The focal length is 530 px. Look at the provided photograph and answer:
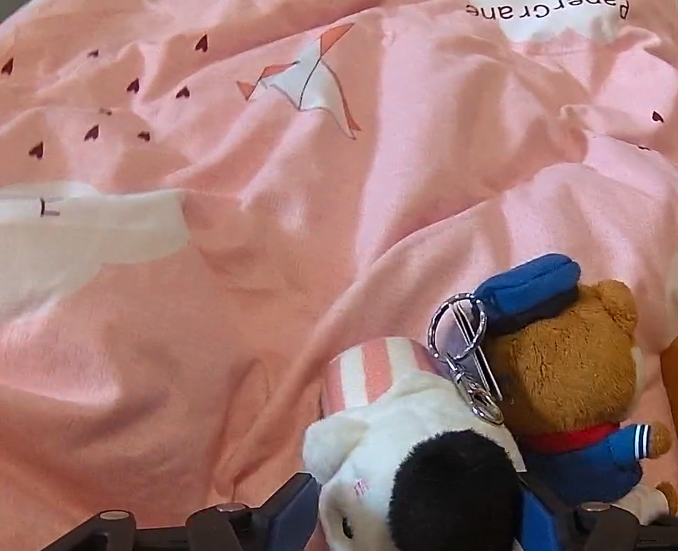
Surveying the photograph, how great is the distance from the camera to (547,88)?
394 mm

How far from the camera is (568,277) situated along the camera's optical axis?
0.19m

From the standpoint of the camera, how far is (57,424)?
0.507ft

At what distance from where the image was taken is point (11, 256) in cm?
18.1

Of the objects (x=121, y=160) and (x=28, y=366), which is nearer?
(x=28, y=366)

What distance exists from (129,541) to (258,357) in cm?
14.3

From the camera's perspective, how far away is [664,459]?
220 mm

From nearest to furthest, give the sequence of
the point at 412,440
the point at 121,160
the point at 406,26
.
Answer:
1. the point at 412,440
2. the point at 121,160
3. the point at 406,26

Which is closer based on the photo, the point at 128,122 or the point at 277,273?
the point at 277,273

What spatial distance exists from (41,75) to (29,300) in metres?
0.27

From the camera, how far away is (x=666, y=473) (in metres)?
0.21

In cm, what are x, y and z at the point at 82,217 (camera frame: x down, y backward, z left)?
(-2.7, -20.6, 10.8)

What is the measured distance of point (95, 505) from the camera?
0.17 meters

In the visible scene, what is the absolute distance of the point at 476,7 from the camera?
1.543 ft

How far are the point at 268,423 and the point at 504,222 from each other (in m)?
0.17

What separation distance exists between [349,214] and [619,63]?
33.5cm

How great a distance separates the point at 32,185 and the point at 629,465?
332 mm

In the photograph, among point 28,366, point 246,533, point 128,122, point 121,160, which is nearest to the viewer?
point 246,533

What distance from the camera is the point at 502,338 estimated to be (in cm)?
18.8

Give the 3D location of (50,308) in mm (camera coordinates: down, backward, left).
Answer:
(8, -174, 105)

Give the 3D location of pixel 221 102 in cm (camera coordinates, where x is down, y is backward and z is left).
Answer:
(-11.9, -34.4, 8.1)

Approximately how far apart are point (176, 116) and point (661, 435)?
33.4 cm

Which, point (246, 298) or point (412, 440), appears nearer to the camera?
point (412, 440)
